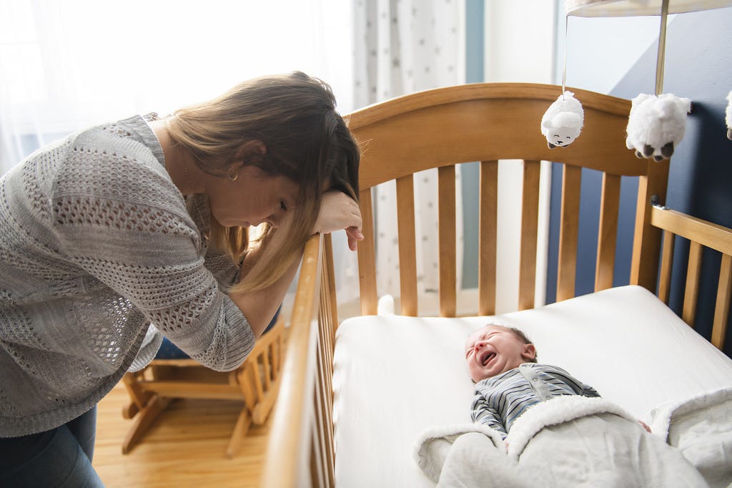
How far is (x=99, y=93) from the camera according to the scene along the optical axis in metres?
2.05

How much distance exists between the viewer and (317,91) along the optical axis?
78 centimetres

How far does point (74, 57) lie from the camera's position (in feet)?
6.59

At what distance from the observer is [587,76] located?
1625 mm

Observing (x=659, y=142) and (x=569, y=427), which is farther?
(x=659, y=142)

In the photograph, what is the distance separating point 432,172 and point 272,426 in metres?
1.96

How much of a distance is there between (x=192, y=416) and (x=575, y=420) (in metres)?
1.53

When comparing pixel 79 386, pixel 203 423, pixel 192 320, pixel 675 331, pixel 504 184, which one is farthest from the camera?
pixel 504 184

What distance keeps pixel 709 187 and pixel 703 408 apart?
21.4 inches

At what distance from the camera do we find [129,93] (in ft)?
6.72

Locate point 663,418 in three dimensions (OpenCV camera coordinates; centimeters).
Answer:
(50, 29, 85)

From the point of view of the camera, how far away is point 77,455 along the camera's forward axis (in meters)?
0.84

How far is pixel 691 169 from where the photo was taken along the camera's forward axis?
1.21 meters

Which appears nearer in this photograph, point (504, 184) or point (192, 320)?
point (192, 320)

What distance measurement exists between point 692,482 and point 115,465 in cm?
166

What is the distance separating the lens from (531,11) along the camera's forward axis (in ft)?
6.05

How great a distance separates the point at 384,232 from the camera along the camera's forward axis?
7.39 ft

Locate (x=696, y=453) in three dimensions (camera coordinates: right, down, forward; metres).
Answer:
(0.50, 0.31, 0.75)

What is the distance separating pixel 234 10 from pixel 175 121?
1.46m

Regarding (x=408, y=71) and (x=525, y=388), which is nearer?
(x=525, y=388)

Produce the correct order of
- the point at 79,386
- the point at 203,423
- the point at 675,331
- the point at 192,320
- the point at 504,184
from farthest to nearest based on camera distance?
1. the point at 504,184
2. the point at 203,423
3. the point at 675,331
4. the point at 79,386
5. the point at 192,320

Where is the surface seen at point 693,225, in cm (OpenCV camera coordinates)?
(73, -4, 112)

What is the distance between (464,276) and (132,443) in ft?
5.11
